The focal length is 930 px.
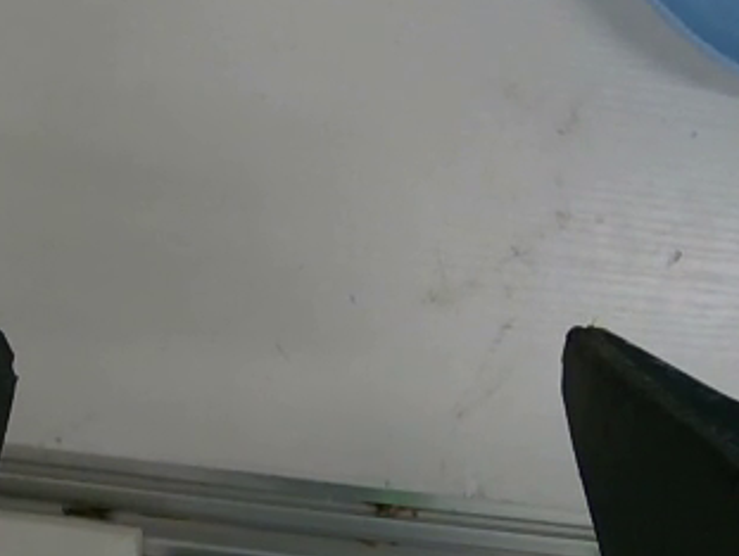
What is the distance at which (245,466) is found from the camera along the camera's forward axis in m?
0.385

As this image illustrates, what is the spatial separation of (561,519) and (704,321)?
102 millimetres

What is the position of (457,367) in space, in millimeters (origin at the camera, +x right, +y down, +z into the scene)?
(33, 34, 361)

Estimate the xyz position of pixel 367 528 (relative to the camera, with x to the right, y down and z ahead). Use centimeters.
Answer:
(-0.2, 10.5, 39.6)

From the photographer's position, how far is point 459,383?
1.194ft

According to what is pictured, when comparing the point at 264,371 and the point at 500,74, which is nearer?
the point at 500,74

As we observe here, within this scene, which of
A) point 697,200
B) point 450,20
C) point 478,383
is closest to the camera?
point 450,20

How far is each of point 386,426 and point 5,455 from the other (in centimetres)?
16.2

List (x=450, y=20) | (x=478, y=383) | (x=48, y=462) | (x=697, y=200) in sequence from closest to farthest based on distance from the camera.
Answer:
(x=450, y=20)
(x=697, y=200)
(x=478, y=383)
(x=48, y=462)

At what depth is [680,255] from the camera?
1.110ft

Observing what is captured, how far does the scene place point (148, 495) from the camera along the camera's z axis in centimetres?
39.4

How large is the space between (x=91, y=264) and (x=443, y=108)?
14.4 centimetres

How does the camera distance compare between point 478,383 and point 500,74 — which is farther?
point 478,383

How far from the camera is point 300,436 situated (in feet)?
1.238

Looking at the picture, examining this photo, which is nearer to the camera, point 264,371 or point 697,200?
point 697,200

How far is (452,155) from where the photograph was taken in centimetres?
32.6

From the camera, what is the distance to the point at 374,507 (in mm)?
390

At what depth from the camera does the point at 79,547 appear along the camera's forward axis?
15.81 inches

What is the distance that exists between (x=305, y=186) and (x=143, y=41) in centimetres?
7.5

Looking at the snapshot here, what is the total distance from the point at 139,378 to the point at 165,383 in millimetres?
11

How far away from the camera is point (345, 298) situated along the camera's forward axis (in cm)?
35.0

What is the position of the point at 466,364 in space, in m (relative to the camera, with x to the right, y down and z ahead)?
(0.037, 0.033, 0.360)

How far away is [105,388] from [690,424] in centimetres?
30.7
